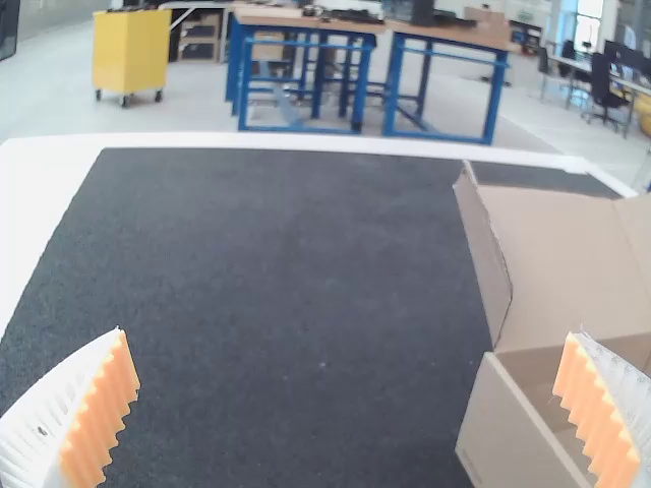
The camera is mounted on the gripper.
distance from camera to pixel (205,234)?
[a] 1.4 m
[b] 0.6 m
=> [b] 0.6 m
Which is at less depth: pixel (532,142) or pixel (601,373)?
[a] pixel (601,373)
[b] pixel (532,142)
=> [a] pixel (601,373)
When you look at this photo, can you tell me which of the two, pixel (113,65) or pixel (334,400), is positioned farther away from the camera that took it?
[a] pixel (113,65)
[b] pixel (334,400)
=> [a] pixel (113,65)
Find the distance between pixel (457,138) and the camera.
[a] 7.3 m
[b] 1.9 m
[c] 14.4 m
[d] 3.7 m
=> [d] 3.7 m
